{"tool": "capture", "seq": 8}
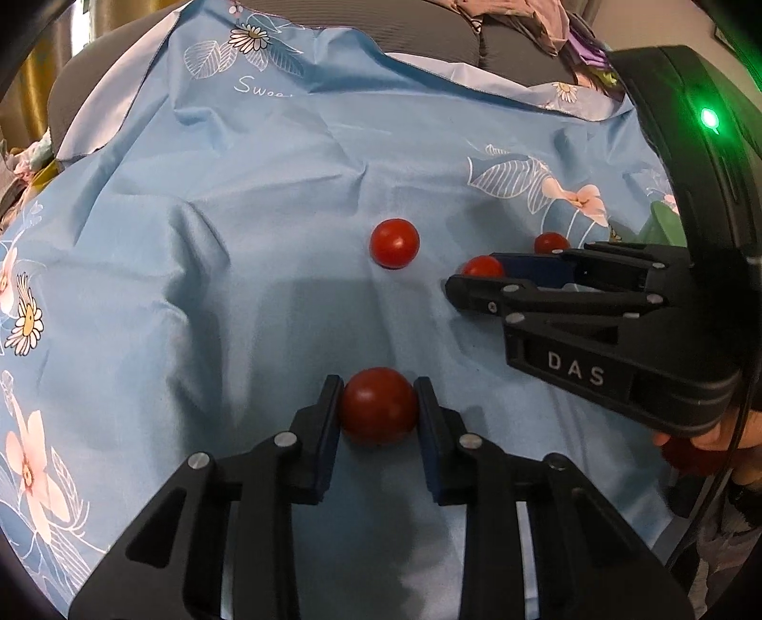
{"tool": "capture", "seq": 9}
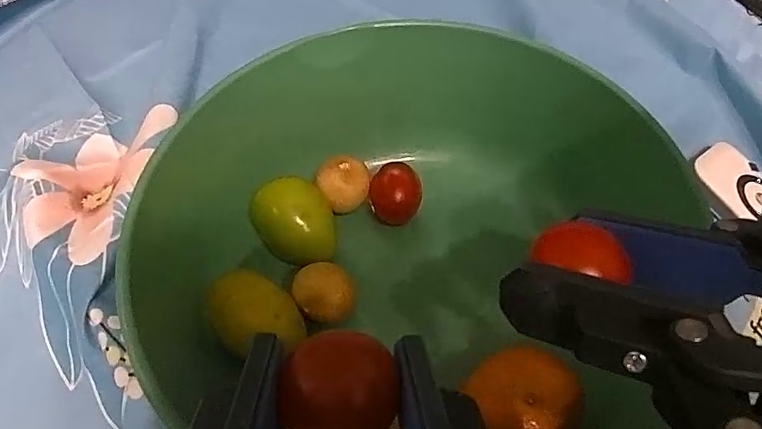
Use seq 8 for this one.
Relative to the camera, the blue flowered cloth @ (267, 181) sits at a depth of 15 centimeters.
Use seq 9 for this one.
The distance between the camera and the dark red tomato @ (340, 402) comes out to 10 centimeters.
